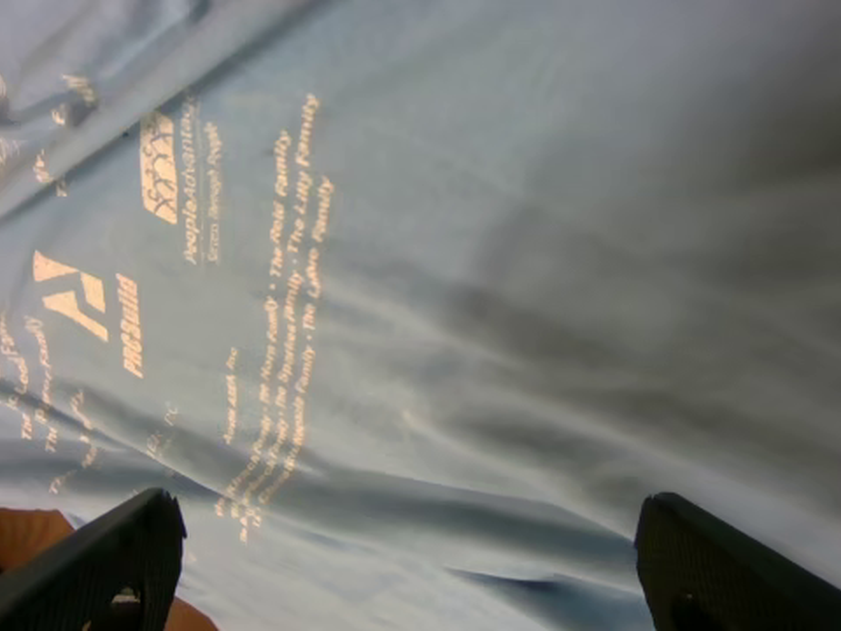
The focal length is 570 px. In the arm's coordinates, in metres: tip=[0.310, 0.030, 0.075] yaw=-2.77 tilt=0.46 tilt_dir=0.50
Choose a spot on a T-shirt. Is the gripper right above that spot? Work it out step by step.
T-shirt: pixel (416, 274)
Spot straight below the gripper: (538, 316)
Error right in the image ≈ -0.038 m
Error up in the image ≈ 0.005 m
Image right, in the arm's axes = (cos(yaw), sin(yaw)) = (cos(-2.77), sin(-2.77)) = (-0.932, -0.363)
Image up, in the arm's axes = (-sin(yaw), cos(yaw)) = (0.363, -0.932)
Move = error right × image right + error up × image up = -0.038 × (-0.932, -0.363) + 0.005 × (0.363, -0.932) = (0.037, 0.009) m
New position = tip + move = (0.310, 0.030) + (0.037, 0.009) = (0.347, 0.039) m
Length of the move = √(0.037² + 0.009²) = 0.038 m
Lined up (within 0.02 m)? 0.038 ≥ 0.02, so no
